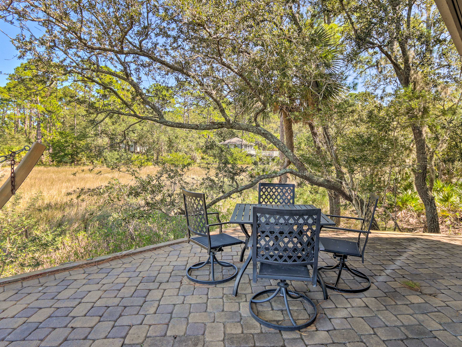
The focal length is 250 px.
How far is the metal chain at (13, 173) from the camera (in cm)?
232.0
